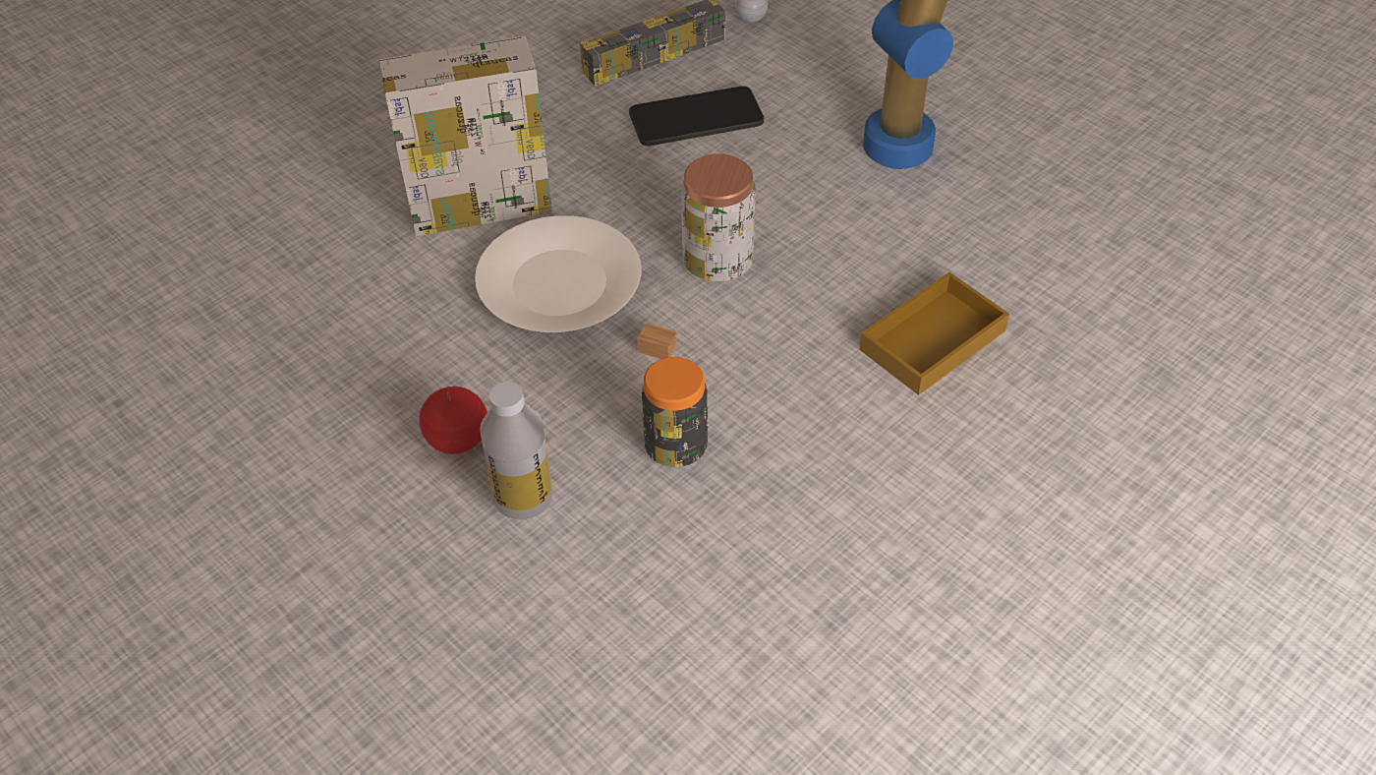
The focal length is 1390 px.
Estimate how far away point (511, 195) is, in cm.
158.7
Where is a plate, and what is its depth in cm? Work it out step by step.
Position in the image: (557, 273)
Edge pixels: (476, 273), (640, 273)
Apparent size = 640 - 476 = 164 px
Real size ≈ 18.1 cm
Depth = focal length * real size / apparent size = 1390 * 18.1 / 164 = 153.4 cm
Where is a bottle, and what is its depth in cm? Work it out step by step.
Position in the image: (516, 453)
Edge pixels: (485, 455), (546, 445)
Apparent size = sqrt((546 - 485)^2 + (455 - 445)^2) = 62 px
Real size ≈ 5.6 cm
Depth = focal length * real size / apparent size = 1390 * 5.6 / 62 = 125.5 cm
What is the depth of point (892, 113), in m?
1.625
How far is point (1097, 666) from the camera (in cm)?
122.5
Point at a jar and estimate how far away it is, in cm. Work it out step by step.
Position in the image: (717, 217)
Edge pixels: (718, 153), (718, 280)
Apparent size = 280 - 153 = 127 px
Real size ≈ 13.8 cm
Depth = focal length * real size / apparent size = 1390 * 13.8 / 127 = 151.0 cm
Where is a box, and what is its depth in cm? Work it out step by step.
Position in the image: (653, 41)
Edge pixels: (582, 66), (725, 15)
Apparent size = sqrt((725 - 582)^2 + (66 - 15)^2) = 152 px
Real size ≈ 20.4 cm
Depth = focal length * real size / apparent size = 1390 * 20.4 / 152 = 186.6 cm
